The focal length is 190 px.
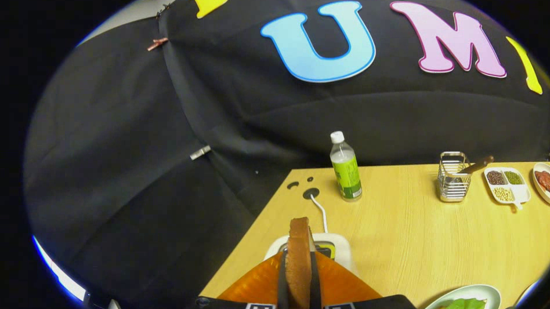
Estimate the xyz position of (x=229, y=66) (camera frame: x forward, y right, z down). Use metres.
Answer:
(0.629, -0.179, -0.378)

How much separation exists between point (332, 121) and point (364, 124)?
0.10 m

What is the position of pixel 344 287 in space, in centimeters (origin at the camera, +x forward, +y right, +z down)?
(7.2, 3.5, 8.1)

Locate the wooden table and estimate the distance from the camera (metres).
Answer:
[419,231], 0.286 metres

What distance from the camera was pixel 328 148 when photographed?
65.5cm

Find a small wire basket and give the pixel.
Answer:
[452,177]

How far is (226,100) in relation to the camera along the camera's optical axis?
722 mm

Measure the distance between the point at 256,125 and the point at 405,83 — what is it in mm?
545

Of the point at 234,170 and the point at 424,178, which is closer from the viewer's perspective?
the point at 424,178

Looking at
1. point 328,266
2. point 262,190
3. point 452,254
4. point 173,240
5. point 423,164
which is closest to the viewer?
point 328,266

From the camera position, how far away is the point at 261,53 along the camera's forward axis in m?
0.55

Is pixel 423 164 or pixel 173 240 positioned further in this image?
pixel 173 240

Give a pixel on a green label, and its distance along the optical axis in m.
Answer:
(346, 168), 0.437 m

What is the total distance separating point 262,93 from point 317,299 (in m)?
0.67

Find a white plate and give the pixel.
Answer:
[491,297]

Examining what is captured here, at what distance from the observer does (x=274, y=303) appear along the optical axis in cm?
6.4

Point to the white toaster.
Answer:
[332,248]

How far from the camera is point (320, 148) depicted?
2.193 ft

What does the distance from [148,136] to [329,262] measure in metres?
0.79

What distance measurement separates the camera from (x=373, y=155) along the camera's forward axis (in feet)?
1.91

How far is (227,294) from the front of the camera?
0.236 ft

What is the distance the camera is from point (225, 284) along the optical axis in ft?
1.17
